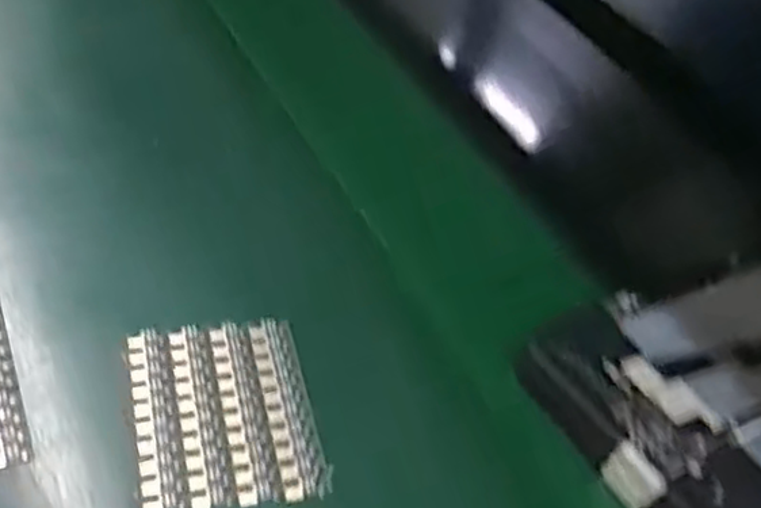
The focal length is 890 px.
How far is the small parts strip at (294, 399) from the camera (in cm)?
41.1
